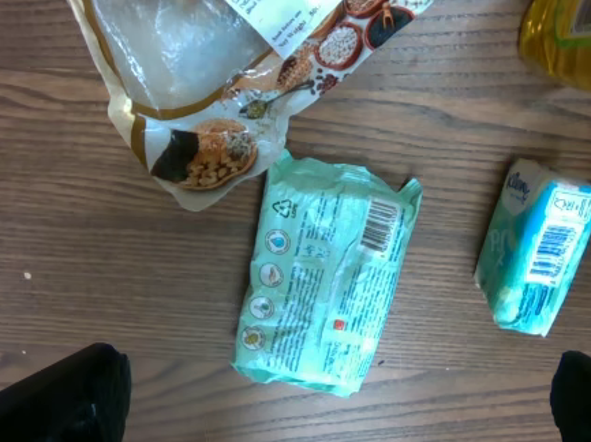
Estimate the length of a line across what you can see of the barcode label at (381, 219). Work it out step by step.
Physical size ≈ 2.6 cm
Endpoints: (372, 251), (387, 202)
Apparent size = √((387 - 372)² + (251 - 202)²) = 51 px
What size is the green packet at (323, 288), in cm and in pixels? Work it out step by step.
Physical size ≈ 12.4 cm
Endpoints: (303, 387), (348, 165)
Apparent size = √((348 - 303)² + (387 - 165)²) = 227 px
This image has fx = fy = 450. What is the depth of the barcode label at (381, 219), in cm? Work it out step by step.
Depth = focal length · physical size / apparent size = 450 · 2.6 / 51 = 22.9 cm
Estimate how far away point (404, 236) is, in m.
0.220
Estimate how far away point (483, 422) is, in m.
0.286
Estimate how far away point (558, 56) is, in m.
0.181
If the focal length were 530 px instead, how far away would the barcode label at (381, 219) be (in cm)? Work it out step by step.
Depth = focal length · physical size / apparent size = 530 · 2.6 / 51 = 27.0 cm
